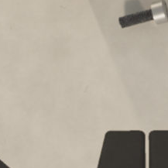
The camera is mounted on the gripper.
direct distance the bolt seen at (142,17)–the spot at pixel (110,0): 7 cm
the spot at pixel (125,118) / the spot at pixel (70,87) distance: 9 cm
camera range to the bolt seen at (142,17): 39 cm
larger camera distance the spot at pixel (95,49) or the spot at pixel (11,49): the spot at pixel (11,49)
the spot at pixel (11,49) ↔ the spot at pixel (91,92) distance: 15 cm
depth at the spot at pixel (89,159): 46 cm
